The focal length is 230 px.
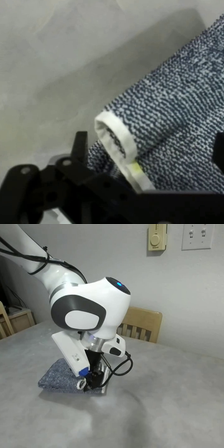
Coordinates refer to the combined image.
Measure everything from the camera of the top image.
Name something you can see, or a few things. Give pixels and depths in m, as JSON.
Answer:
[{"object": "towel", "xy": [210, 103], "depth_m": 0.170}]

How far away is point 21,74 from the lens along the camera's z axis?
18.1 cm

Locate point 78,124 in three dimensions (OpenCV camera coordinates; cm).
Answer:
(-2.9, 1.1, 20.0)

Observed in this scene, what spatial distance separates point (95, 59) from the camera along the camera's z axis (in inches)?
8.00

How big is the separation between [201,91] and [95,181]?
0.339 ft

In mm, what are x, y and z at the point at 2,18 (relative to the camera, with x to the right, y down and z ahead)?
(-82, -70, 174)

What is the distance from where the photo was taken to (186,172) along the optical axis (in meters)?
0.163

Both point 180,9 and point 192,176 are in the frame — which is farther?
point 180,9

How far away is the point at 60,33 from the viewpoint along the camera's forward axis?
7.52 inches

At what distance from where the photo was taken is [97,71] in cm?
20.4

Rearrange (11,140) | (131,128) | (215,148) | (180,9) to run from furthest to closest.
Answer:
(180,9)
(11,140)
(215,148)
(131,128)

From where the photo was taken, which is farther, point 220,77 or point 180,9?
point 180,9

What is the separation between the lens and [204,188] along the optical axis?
0.164 meters

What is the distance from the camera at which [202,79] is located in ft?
0.522

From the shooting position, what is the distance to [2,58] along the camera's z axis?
17.5 centimetres

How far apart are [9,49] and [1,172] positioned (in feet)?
0.309

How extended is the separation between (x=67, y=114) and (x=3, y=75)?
0.058 m

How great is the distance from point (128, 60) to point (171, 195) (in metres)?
0.145
